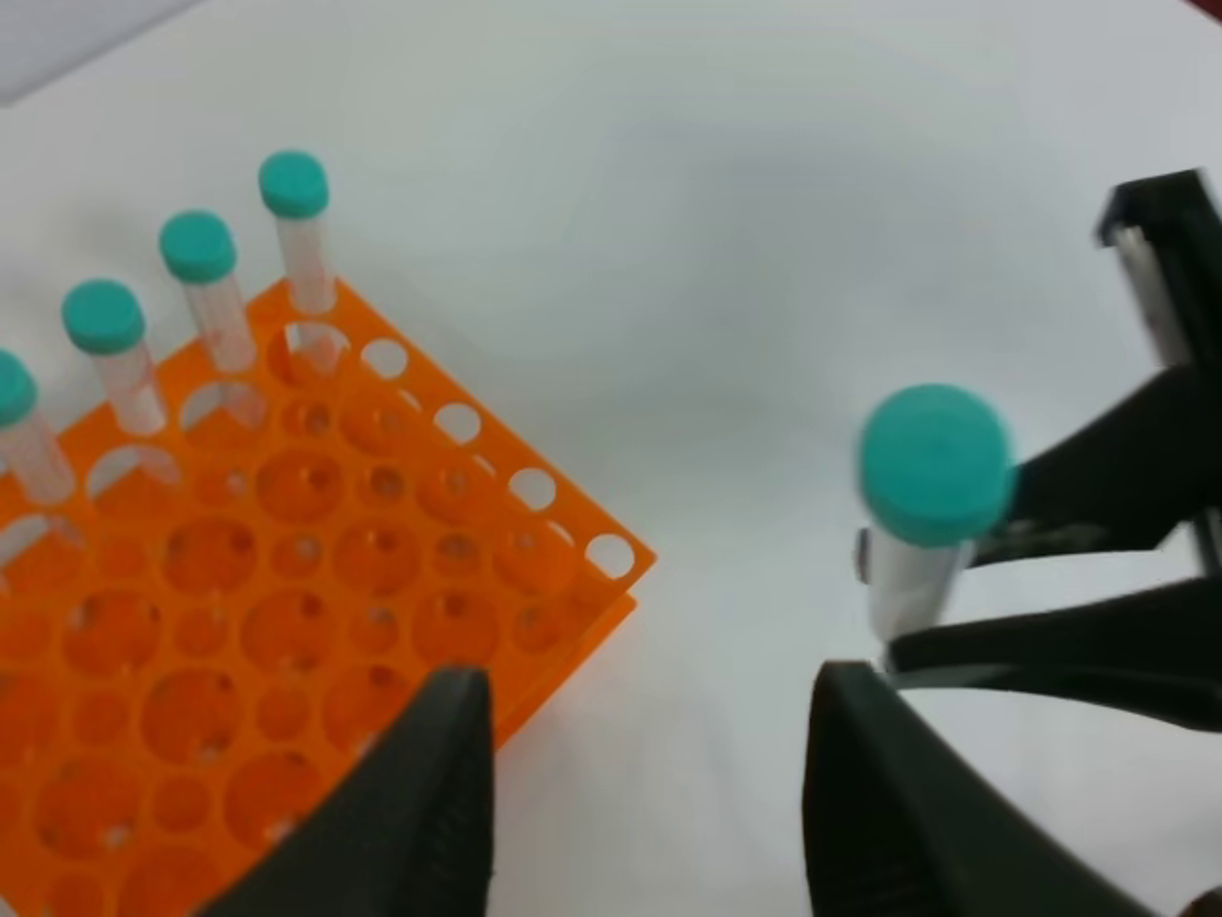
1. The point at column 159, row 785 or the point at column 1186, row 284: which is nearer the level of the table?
the point at column 159, row 785
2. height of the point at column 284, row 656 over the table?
0.05 m
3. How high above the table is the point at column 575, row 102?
0.00 m
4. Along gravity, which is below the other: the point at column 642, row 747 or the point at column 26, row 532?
the point at column 642, row 747
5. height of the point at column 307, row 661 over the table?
0.05 m
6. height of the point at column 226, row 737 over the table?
0.05 m
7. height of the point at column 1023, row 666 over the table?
0.20 m
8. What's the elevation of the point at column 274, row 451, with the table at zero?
0.05 m
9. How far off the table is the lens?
0.39 m
